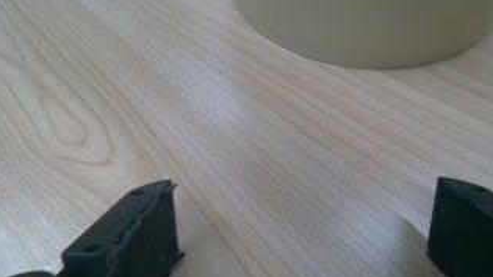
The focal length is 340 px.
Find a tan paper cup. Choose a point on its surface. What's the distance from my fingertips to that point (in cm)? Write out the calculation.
Where the fingertips would meet: pixel (301, 193), depth ≈ 11.2 cm
Tan paper cup: pixel (367, 27), depth ≈ 12.2 cm
Forward = object depth - fingertip depth = 12.2 - 11.2 = 1.0 cm
Right of the fingertips ≈ 2.4 cm
Down from the fingertips ≈ -5.9 cm
Total distance = √(forward² + right² + down²) = √(1.0² + 2.4² + (-5.9)²) = 6.4 cm
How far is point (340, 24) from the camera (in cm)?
12.4
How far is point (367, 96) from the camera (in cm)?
13.2
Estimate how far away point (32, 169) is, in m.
0.116
